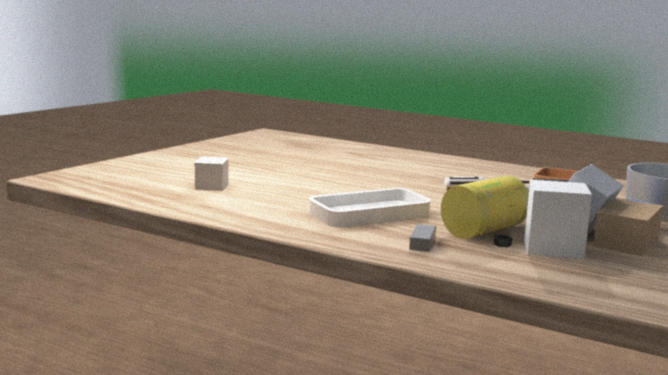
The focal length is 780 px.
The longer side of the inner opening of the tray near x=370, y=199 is 146 mm.
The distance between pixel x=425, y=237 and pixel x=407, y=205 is 128 mm.
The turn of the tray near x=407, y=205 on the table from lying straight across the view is 26 deg.
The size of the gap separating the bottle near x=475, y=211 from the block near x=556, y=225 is 22 mm.
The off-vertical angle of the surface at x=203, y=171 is 0 deg.
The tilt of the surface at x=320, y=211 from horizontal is 89 deg.
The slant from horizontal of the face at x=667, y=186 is 87 deg.
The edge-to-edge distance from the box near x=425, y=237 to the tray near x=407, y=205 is 67 mm.
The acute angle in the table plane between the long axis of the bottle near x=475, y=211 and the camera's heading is 49 deg.
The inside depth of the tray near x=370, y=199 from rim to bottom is 17 mm.
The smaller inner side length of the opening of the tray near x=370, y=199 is 75 mm.
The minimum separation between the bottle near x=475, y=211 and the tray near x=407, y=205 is 57 mm.
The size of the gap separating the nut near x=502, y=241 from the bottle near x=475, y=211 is 12 mm.
